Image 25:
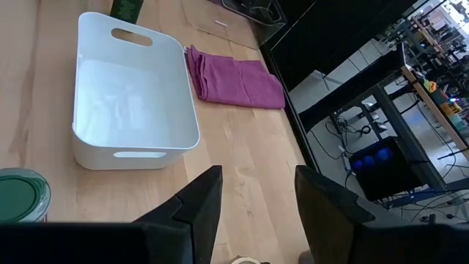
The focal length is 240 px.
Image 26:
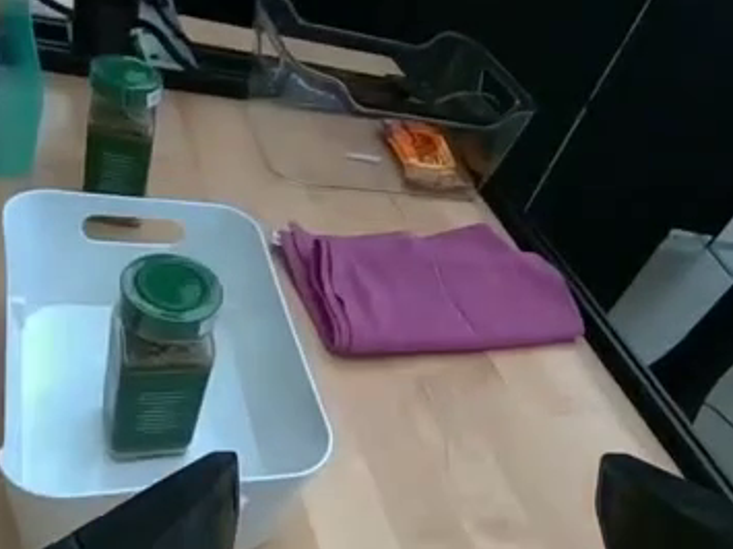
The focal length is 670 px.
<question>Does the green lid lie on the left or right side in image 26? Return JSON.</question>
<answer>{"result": "left"}</answer>
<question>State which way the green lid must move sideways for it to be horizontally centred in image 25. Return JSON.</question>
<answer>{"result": "right"}</answer>
